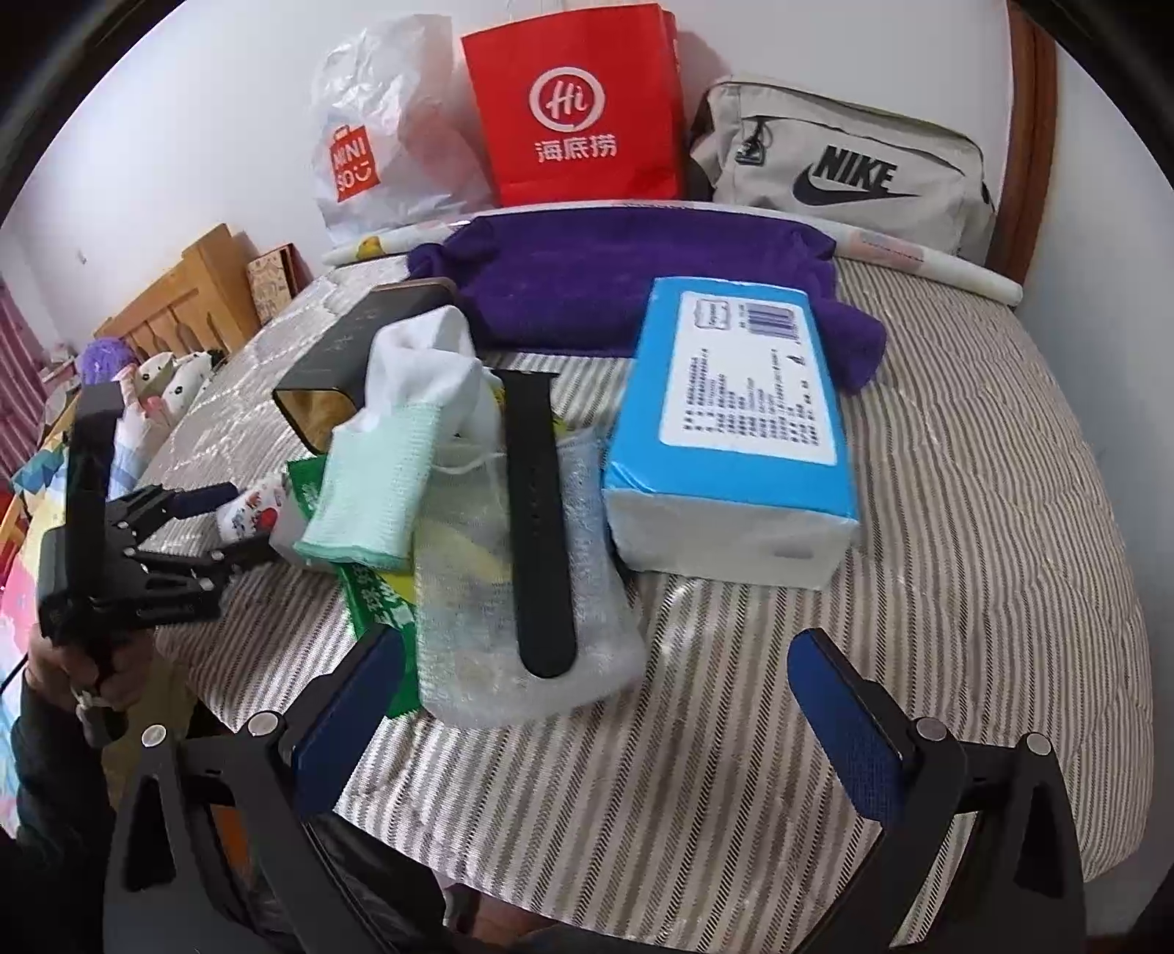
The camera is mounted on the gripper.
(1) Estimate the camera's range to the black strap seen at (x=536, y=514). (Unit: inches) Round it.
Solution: 7
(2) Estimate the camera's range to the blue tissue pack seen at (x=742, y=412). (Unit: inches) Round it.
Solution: 6
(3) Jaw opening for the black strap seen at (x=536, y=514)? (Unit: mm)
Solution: 21
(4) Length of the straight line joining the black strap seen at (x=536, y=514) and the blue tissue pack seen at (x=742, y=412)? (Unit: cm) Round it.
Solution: 9
